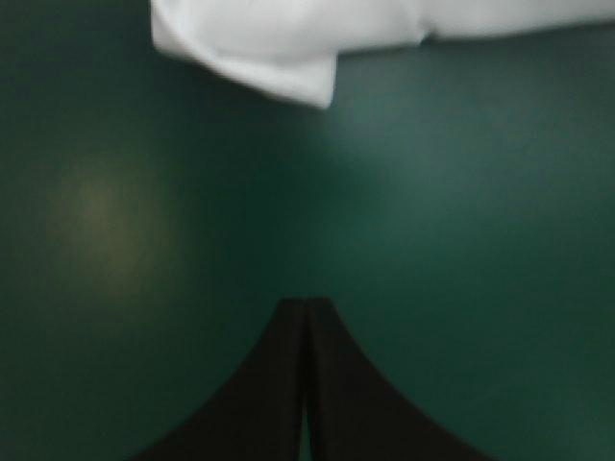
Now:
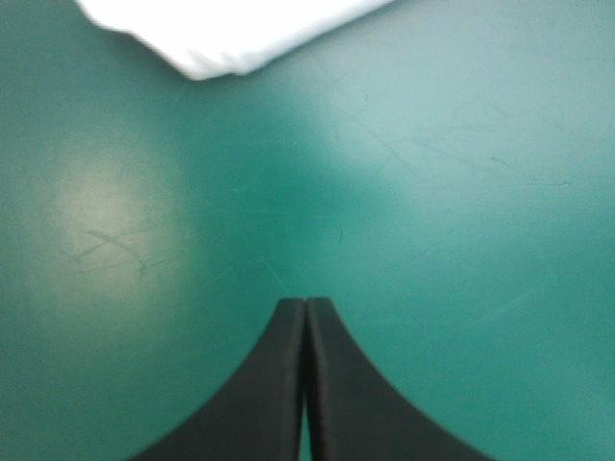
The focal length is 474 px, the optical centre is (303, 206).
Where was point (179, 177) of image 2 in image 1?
[179, 285]
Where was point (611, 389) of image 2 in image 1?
out of view
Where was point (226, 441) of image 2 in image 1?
on the gripper
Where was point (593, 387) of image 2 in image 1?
out of view
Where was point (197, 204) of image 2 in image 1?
[196, 308]
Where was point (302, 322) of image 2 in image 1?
on the gripper
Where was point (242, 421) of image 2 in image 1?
on the gripper
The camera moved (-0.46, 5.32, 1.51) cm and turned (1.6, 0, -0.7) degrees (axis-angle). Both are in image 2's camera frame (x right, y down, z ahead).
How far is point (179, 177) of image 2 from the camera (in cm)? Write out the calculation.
Same point in image 1: (179, 285)
Lens distortion: small
With the camera's turn undone = (179, 285) rotated by (-1.6, 0, 0.7) degrees = (177, 297)
Parallax in y = 297 - 177 = 120 px
Pixels from centre = 297 - 206 = 91 px
Depth = (focal length · move down - pixels from centre · move ahead) / parallax = (474 · 5.32 - 91 · 1.51) / 120 = (2521.68 - 137.41) / 120 = 2384.27 / 120 = 19.9 cm
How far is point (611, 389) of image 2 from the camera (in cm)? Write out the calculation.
Same point in image 1: out of view, so can't triangulate
Depth ≈ 22.2 cm
